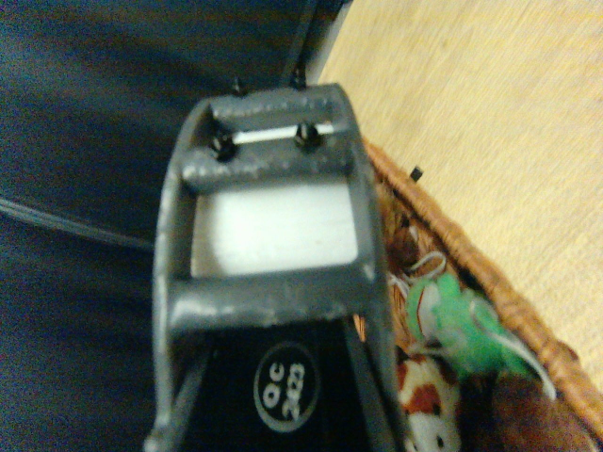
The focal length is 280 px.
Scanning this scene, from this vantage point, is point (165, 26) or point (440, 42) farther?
point (165, 26)

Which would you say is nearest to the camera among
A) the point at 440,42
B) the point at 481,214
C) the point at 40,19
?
the point at 481,214

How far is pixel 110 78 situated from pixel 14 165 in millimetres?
241

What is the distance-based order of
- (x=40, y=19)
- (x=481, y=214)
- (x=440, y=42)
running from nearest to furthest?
(x=481, y=214), (x=440, y=42), (x=40, y=19)

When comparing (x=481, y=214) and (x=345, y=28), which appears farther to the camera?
(x=345, y=28)

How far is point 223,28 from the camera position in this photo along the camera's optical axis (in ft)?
1.749

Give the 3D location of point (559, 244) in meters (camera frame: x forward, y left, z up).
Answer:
(0.159, -0.170, -0.019)

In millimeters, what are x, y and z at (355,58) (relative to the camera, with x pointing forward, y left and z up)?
(464, -133, 264)

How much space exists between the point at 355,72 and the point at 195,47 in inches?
12.44

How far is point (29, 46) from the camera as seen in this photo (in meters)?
0.450

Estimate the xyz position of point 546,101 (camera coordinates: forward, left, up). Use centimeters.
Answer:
(18.2, -18.8, 7.8)

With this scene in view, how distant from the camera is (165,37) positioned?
509 millimetres

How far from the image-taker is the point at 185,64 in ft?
1.764

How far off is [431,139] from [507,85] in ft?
0.238

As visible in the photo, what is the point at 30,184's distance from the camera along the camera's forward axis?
0.529 metres

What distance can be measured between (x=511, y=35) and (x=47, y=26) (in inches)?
25.45

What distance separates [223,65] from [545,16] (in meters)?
0.510

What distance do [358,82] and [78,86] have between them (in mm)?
497

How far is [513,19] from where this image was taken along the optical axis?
217 mm

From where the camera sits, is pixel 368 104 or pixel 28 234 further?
pixel 28 234

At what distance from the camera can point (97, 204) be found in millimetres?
589

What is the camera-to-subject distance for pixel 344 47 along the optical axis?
0.519 metres

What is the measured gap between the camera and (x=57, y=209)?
56.4cm
